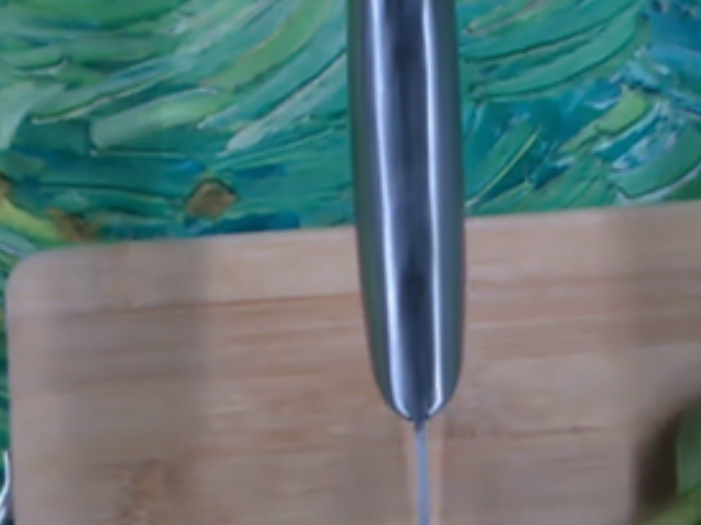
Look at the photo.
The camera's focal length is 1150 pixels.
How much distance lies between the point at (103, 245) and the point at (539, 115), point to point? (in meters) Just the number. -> 0.12
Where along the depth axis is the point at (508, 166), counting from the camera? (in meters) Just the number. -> 0.31
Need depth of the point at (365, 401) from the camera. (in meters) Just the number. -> 0.28
